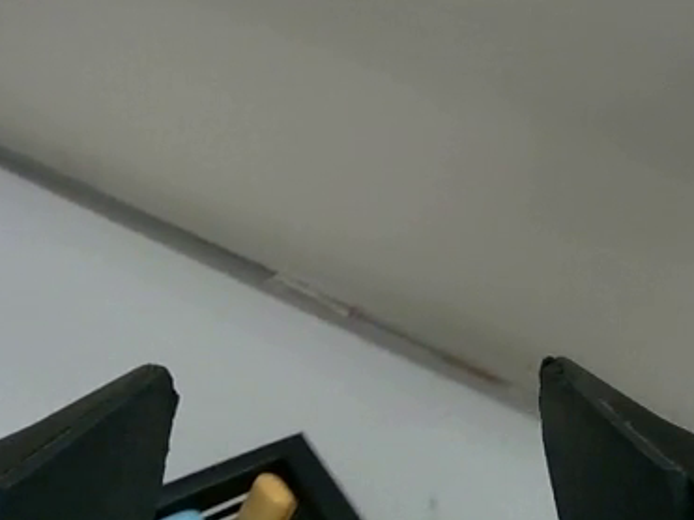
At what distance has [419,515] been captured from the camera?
1.586 feet

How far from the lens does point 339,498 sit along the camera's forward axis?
1.107 ft

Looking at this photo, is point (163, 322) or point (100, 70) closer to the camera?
point (163, 322)

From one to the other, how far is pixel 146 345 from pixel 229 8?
0.269 meters

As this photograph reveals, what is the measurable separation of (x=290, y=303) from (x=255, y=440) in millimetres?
158

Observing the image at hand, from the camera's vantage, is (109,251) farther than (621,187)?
Yes

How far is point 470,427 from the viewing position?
21.72 inches

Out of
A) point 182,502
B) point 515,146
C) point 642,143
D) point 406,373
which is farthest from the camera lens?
point 406,373

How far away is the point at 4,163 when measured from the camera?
0.772 metres

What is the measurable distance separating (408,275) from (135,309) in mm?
227

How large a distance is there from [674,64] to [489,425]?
0.285m

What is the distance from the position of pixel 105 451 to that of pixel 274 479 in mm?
243

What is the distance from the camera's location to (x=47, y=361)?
1.833 ft

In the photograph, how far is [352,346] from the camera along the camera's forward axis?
610 mm

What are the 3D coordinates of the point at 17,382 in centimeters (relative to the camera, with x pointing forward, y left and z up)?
(53.8, 23.6, -8.8)

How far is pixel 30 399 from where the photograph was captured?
52.7 cm

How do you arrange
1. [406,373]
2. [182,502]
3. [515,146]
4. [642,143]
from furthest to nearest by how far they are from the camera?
1. [406,373]
2. [515,146]
3. [642,143]
4. [182,502]

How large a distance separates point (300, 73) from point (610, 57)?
0.234 m

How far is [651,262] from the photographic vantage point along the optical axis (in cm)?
50.7

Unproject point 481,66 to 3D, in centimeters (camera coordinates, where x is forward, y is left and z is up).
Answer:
(50.1, -9.2, 13.1)

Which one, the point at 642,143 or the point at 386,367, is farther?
the point at 386,367

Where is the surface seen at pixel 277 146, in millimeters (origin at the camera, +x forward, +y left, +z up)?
(620, 57, 93)

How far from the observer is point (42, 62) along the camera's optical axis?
711mm
